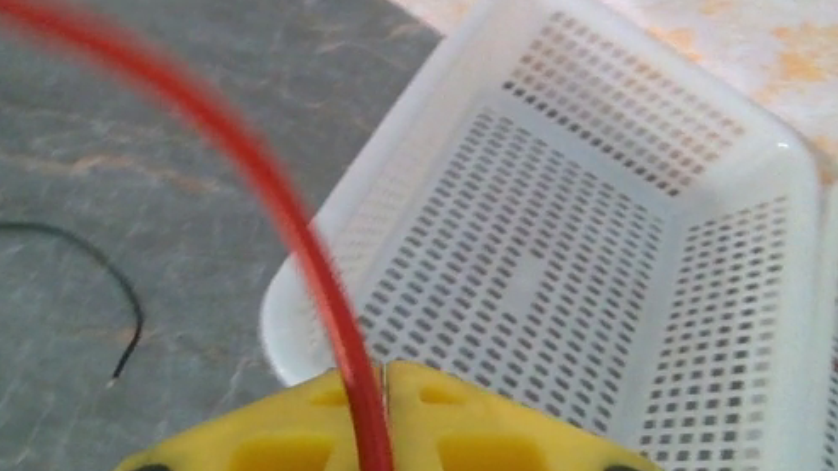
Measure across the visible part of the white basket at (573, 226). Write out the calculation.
Physical size ≈ 27.8 cm
Edge pixels: (386, 121), (825, 367)
Size in the image = √((825 - 386)² + (367 - 121)²) = 503 px
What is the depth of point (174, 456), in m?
0.07
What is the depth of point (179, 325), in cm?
37.4
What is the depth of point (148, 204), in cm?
40.8
